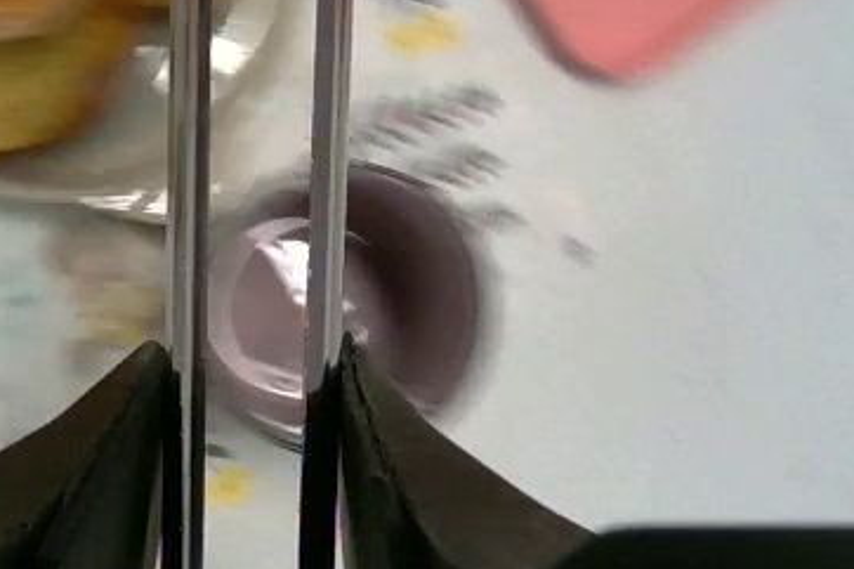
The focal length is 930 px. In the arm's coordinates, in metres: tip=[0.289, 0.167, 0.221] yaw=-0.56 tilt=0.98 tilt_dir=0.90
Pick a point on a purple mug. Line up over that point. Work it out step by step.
Purple mug: at (352, 298)
Where the gripper would land: (185, 349)
Gap right in the picture ≈ 0.061 m
Gap up in the picture ≈ 0.021 m
Picture right, in the arm's axes = (cos(yaw), sin(yaw)) = (cos(-0.56), sin(-0.56)) = (0.847, -0.531)
Picture up, in the arm's axes = (-sin(yaw), cos(yaw)) = (0.531, 0.847)
Move = gap right × picture right + gap up × picture up = 0.061 × (0.847, -0.531) + 0.021 × (0.531, 0.847) = (0.063, -0.015) m
New position = tip + move = (0.289, 0.167) + (0.063, -0.015) = (0.352, 0.152) m
Length of the move = √(0.063² + (-0.015)²) = 0.065 m
Lined up before moving (within 0.02 m)? 0.065 ≥ 0.02, so no
